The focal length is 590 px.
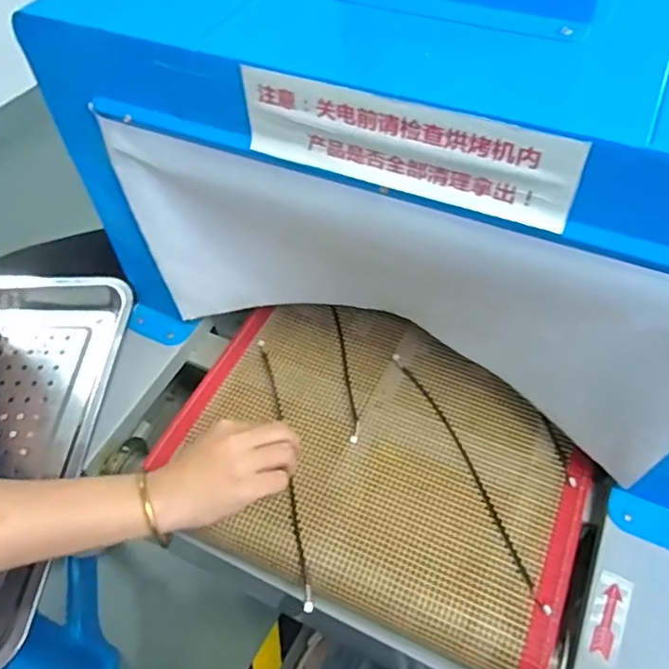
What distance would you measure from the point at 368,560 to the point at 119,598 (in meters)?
0.747

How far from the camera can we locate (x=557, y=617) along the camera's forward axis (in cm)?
46.8

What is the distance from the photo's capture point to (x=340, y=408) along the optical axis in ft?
1.975

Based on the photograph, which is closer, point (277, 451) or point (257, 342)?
point (277, 451)

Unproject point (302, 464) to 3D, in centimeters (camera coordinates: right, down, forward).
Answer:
(-3.0, 12.2, 55.9)

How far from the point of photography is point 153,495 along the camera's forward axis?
0.471m

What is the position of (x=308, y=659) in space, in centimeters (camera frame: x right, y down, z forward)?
(-4.1, 50.9, 93.8)

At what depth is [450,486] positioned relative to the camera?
1.794 feet

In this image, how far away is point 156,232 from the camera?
1.837 feet

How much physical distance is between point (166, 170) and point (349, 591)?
38.9 cm

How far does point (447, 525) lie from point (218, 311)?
1.030 feet

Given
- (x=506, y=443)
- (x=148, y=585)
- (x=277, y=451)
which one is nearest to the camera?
(x=277, y=451)

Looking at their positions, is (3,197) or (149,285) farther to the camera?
(3,197)

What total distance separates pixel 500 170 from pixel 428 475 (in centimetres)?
31.1

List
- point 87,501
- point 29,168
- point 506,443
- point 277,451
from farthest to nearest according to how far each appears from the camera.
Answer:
point 29,168
point 506,443
point 277,451
point 87,501

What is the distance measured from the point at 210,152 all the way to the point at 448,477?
0.358 meters

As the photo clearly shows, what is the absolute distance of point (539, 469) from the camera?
0.555 metres

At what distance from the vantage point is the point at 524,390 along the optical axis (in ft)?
1.813

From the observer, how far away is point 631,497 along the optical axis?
50.7cm

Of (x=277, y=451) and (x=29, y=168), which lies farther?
(x=29, y=168)

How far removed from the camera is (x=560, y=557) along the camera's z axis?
0.500 m

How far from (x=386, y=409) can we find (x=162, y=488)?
0.761ft

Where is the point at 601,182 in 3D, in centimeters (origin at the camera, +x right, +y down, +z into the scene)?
(14.7, -8.3, 32.4)
